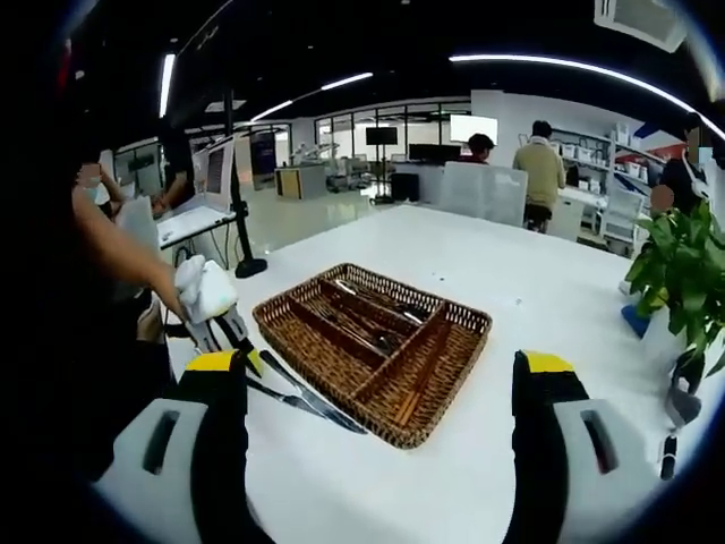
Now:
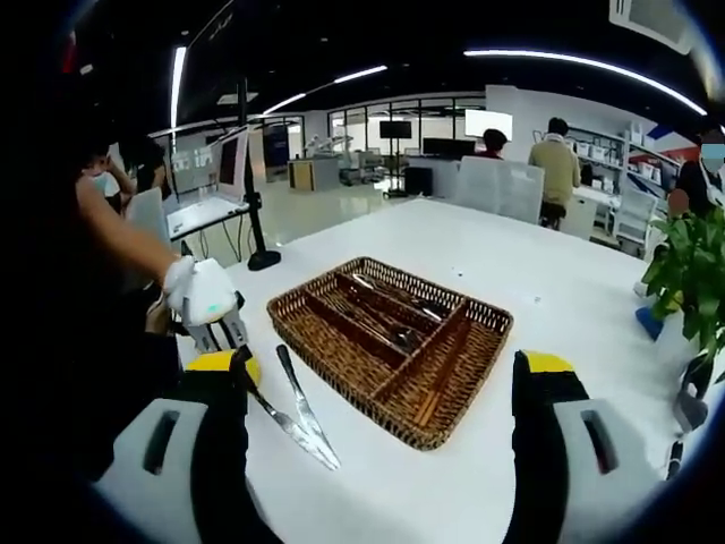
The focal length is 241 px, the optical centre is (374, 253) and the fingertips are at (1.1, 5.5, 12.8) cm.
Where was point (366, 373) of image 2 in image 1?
[348, 375]
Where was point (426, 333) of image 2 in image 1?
[406, 336]
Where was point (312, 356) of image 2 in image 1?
[295, 359]
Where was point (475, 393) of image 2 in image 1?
[453, 393]
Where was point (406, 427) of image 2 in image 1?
[385, 426]
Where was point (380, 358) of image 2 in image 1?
[361, 361]
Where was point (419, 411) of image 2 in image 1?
[399, 411]
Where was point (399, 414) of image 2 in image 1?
[379, 413]
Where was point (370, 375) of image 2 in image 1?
[353, 377]
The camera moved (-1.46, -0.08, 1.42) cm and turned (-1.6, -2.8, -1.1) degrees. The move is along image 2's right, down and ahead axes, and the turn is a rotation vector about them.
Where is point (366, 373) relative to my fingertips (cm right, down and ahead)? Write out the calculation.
In image 1: (348, 375)
Lens distortion: small
Without the rotation = (348, 375) rotated by (1.6, 2.8, 1.1) degrees = (358, 366)
Parallax in x = 358 - 366 = -8 px, too small to triangulate
Depth ≈ 31.5 cm
Right of the camera ≈ -1.2 cm
Down from the camera ≈ 17.3 cm
From the fingertips = (right, down, depth) - fingertips = (-1.2, 17.3, 31.5) - (1.1, 5.5, 12.8) = (-2.3, 11.8, 18.7) cm
Between the fingers? no
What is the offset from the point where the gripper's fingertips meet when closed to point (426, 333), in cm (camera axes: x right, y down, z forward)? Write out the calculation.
In image 1: (406, 336)
Lens distortion: too large to triangulate
Depth ≈ 37.3 cm
Right of the camera ≈ 8.5 cm
Down from the camera ≈ 13.3 cm
From the fingertips = (right, down, depth) - fingertips = (8.5, 13.3, 37.3) - (1.1, 5.5, 12.8) = (7.4, 7.8, 24.5) cm
Between the fingers? no
